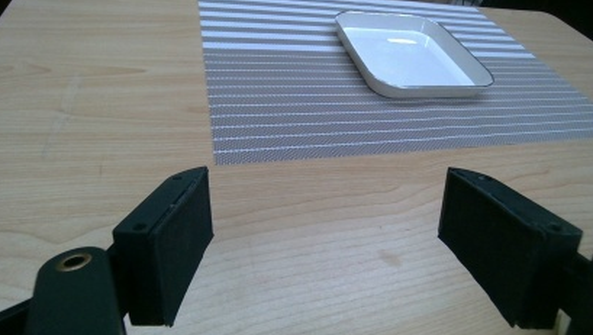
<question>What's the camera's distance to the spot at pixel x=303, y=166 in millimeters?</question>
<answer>Somewhere near 236 millimetres.</answer>
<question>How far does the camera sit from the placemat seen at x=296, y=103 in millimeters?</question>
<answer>Roughly 280 millimetres from the viewpoint.</answer>
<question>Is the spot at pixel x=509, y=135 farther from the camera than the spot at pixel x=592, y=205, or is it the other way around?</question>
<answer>the spot at pixel x=509, y=135</answer>
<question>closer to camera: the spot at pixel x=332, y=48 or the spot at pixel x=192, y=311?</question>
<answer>Should be the spot at pixel x=192, y=311.</answer>
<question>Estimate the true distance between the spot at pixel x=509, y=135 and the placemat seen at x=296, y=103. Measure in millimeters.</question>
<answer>That's roughly 214 millimetres.</answer>
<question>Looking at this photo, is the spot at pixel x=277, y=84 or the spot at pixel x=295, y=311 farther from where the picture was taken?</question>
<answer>The spot at pixel x=277, y=84, it's more distant.</answer>
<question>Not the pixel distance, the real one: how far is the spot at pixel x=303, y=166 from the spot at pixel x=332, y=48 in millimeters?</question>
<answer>Around 178 millimetres.</answer>
